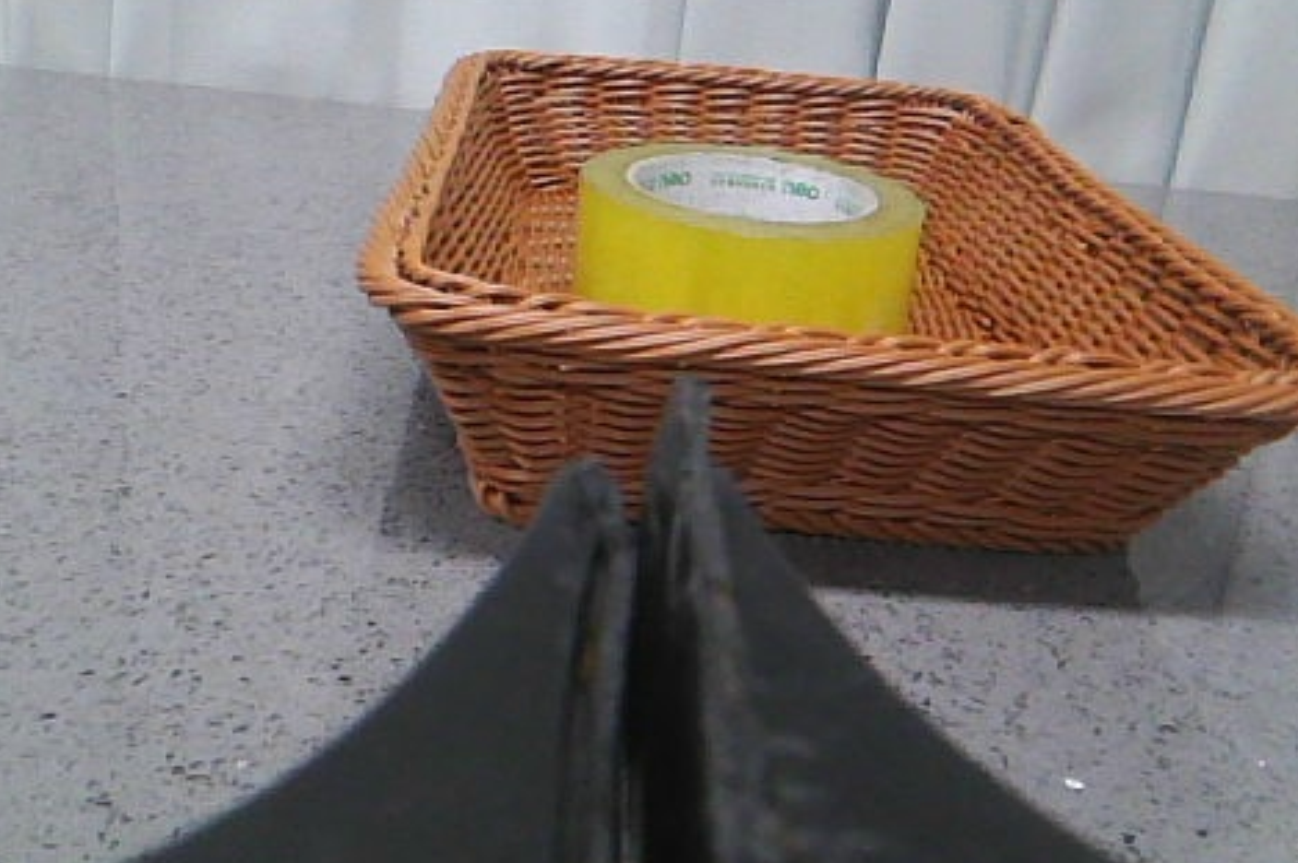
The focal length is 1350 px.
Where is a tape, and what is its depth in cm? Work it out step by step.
Position in the image: (748, 233)
Edge pixels: (579, 214), (914, 253)
Span in pixels = √((914 - 579)² + (253 - 214)²) = 337 px
Physical span ≈ 10.3 cm
Distance = focal length × physical span / span in pixels = 1350 × 10.3 / 337 = 41.3 cm
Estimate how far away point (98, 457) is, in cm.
35.2
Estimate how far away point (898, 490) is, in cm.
33.8
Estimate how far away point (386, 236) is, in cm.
33.4
